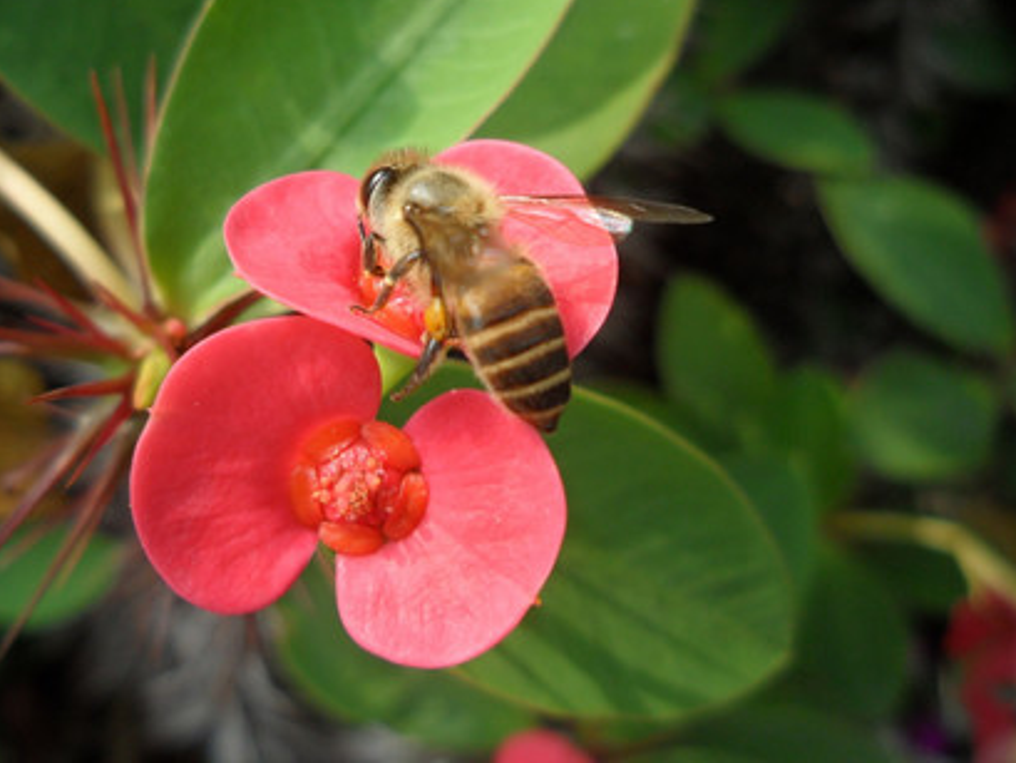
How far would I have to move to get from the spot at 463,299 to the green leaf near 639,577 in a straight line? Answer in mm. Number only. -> 17
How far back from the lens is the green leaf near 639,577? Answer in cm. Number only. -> 6.8
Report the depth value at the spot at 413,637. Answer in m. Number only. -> 0.056
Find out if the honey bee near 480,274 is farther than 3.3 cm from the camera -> yes
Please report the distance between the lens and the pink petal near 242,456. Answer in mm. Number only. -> 57
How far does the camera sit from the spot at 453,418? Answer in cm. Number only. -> 5.8
